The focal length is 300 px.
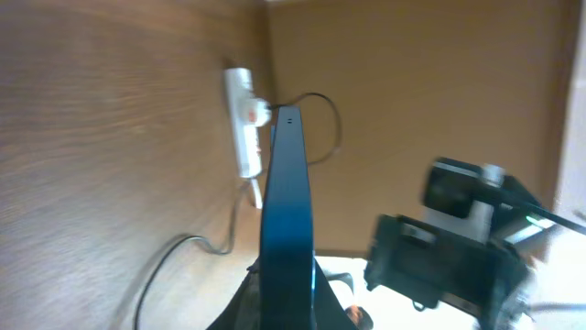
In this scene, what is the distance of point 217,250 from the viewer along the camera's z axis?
466 mm

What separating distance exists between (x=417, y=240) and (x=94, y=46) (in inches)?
12.98

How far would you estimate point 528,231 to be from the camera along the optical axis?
29.1 centimetres

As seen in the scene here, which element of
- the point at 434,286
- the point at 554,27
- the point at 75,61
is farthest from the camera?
the point at 554,27

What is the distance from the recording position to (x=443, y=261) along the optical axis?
258mm

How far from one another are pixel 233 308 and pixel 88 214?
23.1 cm

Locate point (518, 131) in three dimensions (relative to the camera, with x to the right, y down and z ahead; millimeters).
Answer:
(641, -96, 838)

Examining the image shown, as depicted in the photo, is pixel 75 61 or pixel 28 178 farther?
pixel 75 61

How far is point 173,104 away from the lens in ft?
1.201

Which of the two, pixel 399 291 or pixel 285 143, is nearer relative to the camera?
pixel 285 143

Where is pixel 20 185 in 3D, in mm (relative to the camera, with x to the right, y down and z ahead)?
(-176, 13, 189)

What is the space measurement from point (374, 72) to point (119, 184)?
77.5cm

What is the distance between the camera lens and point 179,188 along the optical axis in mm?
368

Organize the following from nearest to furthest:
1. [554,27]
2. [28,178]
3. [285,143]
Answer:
[285,143]
[28,178]
[554,27]

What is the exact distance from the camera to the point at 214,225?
46.0cm

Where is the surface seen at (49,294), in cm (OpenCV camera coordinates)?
(-16.8, 8.9, 20.3)

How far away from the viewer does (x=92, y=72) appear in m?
0.248

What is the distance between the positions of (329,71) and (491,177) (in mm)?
718

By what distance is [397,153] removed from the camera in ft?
3.002

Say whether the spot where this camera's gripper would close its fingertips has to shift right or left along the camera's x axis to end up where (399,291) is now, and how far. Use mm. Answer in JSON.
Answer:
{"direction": "right", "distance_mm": 100}

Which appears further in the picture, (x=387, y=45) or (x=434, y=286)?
(x=387, y=45)

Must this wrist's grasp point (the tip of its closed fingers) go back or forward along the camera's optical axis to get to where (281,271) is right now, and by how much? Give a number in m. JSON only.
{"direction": "back", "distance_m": 0.032}

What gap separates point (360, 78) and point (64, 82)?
0.781 meters

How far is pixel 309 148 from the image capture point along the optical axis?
966mm

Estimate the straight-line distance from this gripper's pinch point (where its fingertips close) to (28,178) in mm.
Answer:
201

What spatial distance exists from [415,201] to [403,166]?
0.121m

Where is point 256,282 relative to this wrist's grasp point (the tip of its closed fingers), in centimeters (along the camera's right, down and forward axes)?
(-0.8, -0.4, -2.1)
